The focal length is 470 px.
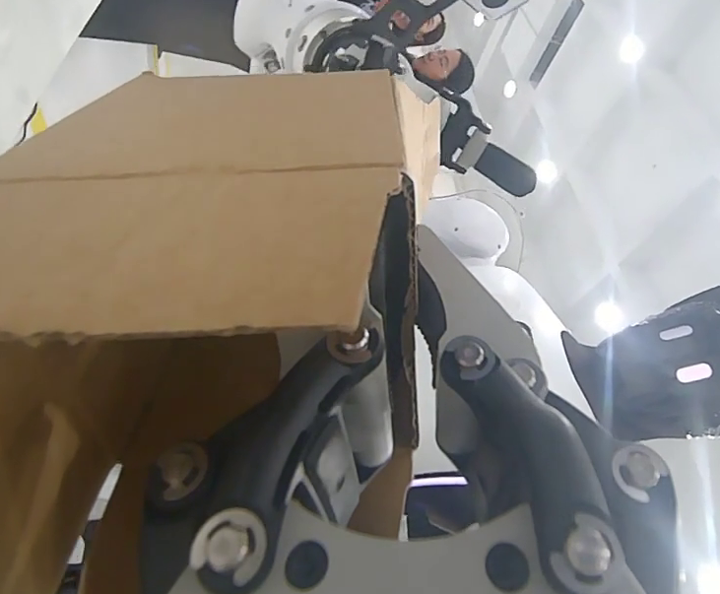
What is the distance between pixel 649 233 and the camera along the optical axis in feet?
13.477

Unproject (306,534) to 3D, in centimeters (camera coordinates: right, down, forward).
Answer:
(-0.7, 3.2, 6.9)

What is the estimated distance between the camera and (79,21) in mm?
558

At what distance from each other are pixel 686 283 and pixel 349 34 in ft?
15.378

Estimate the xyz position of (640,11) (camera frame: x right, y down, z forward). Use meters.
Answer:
(2.570, -2.605, 3.731)

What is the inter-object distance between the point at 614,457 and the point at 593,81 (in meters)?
5.254

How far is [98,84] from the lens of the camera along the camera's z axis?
89.49 inches

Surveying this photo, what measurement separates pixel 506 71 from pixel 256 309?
20.264 ft

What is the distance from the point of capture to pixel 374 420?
9.8cm

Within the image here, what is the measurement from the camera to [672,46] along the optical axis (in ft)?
11.951

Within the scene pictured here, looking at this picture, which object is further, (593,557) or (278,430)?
(278,430)

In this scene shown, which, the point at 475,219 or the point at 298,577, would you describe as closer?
the point at 298,577

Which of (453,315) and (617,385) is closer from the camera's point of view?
(453,315)

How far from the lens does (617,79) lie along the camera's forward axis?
407.1 cm

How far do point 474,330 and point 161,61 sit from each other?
382.9cm

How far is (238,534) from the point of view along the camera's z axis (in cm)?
6.6

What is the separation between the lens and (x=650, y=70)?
3.806 metres

